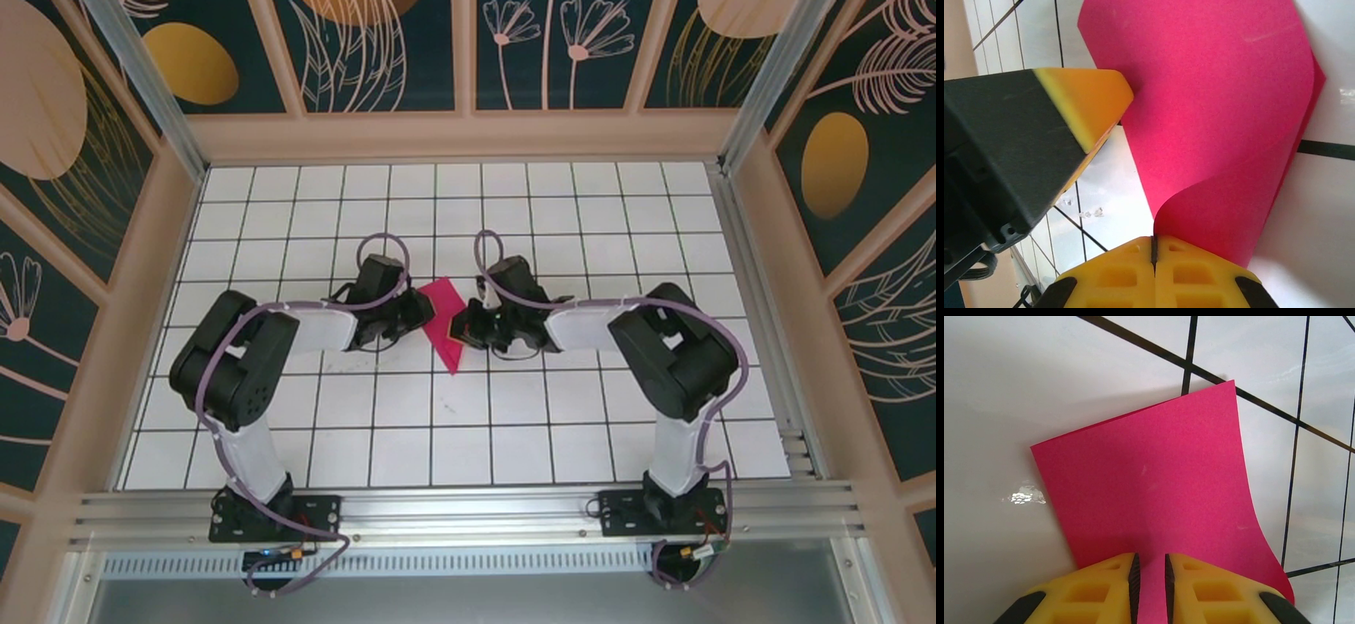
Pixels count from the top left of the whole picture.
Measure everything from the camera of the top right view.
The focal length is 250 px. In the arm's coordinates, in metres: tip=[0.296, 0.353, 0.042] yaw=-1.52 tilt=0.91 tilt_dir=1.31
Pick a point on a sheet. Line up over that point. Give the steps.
Sheet: at (1220, 96)
Spot straight below the gripper: (1204, 226)
Error right in the picture ≈ 0.008 m
Error up in the picture ≈ 0.055 m
Picture right, in the arm's axes = (cos(yaw), sin(yaw)) = (cos(-1.52), sin(-1.52)) = (0.051, -0.999)
Picture up, in the arm's axes = (-sin(yaw), cos(yaw)) = (0.999, 0.051)
Move = error right × picture right + error up × picture up = 0.008 × (0.051, -0.999) + 0.055 × (0.999, 0.051) = (0.055, -0.005) m
Target = tip + move = (0.296, 0.353) + (0.055, -0.005) = (0.351, 0.348) m
Distance to move = √(0.055² + (-0.005)²) = 0.055 m
Already lined up (within 0.02 m)? 0.055 ≥ 0.02, so no
